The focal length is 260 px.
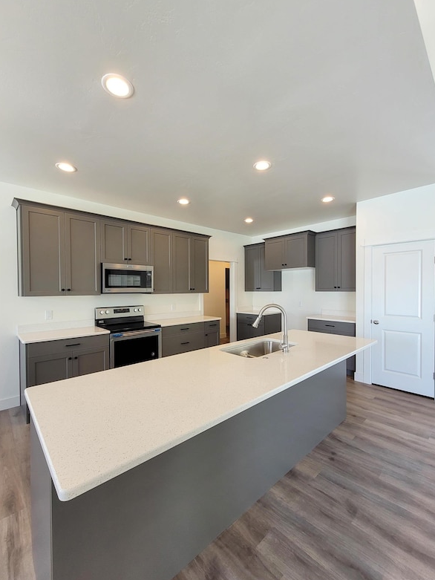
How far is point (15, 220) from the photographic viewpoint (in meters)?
3.11

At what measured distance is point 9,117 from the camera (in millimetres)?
1848

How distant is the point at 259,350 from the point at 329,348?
25.3 inches

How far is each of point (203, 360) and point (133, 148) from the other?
6.17ft

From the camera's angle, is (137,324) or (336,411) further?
(137,324)

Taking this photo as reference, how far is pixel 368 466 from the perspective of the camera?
2037 mm

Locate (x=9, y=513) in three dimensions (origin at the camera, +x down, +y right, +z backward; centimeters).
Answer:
(143, -133, -162)

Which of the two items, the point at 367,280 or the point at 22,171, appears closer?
the point at 22,171

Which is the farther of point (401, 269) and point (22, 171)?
point (401, 269)

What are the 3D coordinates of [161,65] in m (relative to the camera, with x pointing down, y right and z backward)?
(-1.22, -0.30, -1.43)

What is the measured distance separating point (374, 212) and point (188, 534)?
13.3ft

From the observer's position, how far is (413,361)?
3.36 m

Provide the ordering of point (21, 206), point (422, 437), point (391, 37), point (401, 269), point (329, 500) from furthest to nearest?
point (401, 269) → point (21, 206) → point (422, 437) → point (329, 500) → point (391, 37)

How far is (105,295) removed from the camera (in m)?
3.78

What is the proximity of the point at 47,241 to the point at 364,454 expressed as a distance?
3.92 meters

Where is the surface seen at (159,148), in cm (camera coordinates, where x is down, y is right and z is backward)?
(-122, -51, -226)

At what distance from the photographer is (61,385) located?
136 centimetres

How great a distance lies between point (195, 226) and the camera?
511 centimetres

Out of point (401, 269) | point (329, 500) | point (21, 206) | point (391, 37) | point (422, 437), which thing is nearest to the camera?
point (391, 37)

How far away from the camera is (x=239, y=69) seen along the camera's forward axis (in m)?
1.45

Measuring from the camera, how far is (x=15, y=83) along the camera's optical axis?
5.09 ft

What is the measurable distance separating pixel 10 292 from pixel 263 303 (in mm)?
4717

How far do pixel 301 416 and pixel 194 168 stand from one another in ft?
8.18
